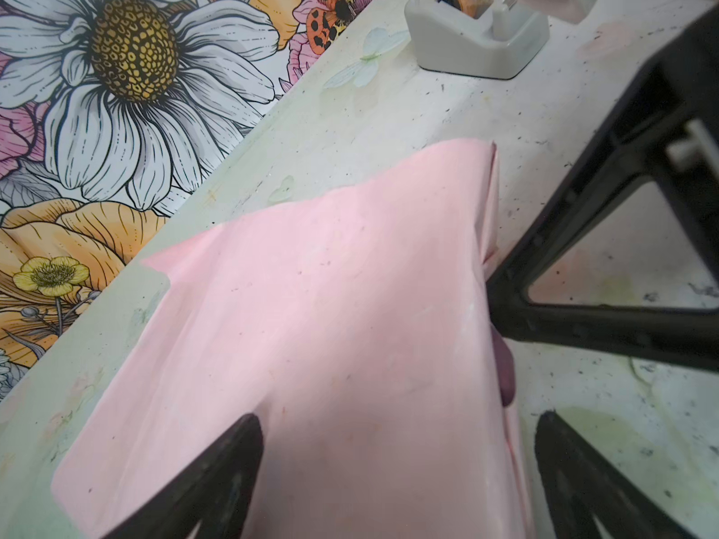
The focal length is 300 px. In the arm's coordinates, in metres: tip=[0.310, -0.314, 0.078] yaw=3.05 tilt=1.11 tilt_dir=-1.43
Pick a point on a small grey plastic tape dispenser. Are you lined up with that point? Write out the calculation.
Small grey plastic tape dispenser: pixel (474, 41)
Going straight down, the gripper lands at: (456, 448)
Error right in the picture ≈ 0.057 m
Error up in the picture ≈ 0.254 m
Picture right, in the arm's axes = (cos(yaw), sin(yaw)) = (cos(3.05), sin(3.05)) = (-0.996, 0.091)
Picture up, in the arm's axes = (-sin(yaw), cos(yaw)) = (-0.091, -0.996)
Move = error right × picture right + error up × picture up = 0.057 × (-0.996, 0.091) + 0.254 × (-0.091, -0.996) = (-0.080, -0.248) m
New position = tip + move = (0.310, -0.314) + (-0.080, -0.248) = (0.230, -0.562) m
Distance to move = √((-0.080)² + (-0.248)²) = 0.261 m
Lined up (within 0.02 m)? 0.261 ≥ 0.02, so no
